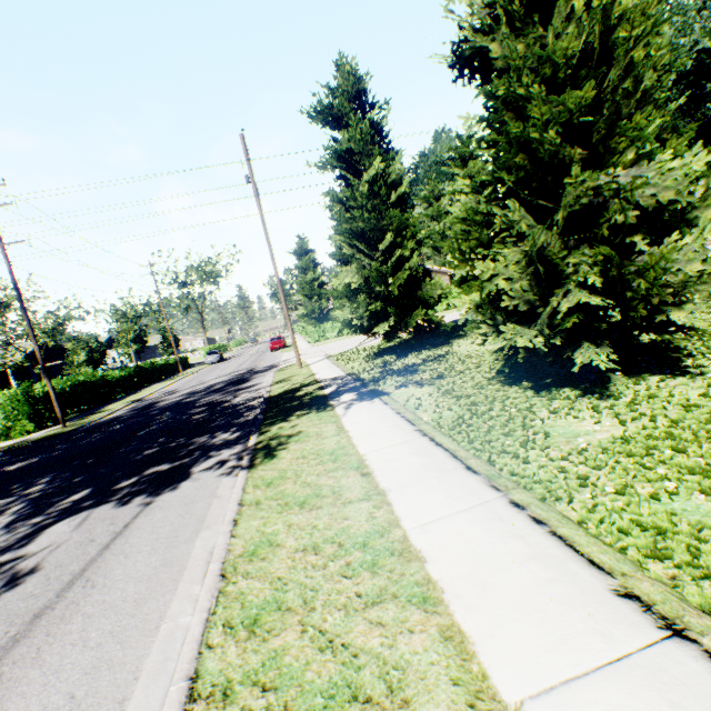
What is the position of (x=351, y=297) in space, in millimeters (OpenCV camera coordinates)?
(-171, -2565, 15633)

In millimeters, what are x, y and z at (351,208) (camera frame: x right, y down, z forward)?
(-160, -6059, 14633)

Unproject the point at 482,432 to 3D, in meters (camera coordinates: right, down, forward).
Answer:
(2.06, 1.25, 5.76)

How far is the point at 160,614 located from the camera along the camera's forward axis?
346 centimetres

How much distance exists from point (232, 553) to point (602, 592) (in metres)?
3.49

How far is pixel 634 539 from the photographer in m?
2.97

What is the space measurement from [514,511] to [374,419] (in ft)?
13.6

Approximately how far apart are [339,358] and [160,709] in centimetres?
1752

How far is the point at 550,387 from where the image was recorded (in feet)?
22.9

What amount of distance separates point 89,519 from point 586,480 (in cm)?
753

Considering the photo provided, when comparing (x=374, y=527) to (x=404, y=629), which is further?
(x=374, y=527)

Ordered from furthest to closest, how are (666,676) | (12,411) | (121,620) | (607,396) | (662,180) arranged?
(12,411), (607,396), (662,180), (121,620), (666,676)

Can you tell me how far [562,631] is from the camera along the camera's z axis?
2.31 meters

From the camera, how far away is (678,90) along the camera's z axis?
113 ft

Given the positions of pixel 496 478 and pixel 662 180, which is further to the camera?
pixel 662 180

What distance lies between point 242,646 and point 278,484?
2.73 meters

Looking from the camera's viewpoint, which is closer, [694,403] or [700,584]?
[700,584]

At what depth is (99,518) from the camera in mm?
6039

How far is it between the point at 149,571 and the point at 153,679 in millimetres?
1664

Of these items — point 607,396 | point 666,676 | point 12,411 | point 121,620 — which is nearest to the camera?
point 666,676

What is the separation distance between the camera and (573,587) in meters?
2.61

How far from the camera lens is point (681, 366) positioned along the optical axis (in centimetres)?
673

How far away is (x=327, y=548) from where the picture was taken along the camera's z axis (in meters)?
3.69
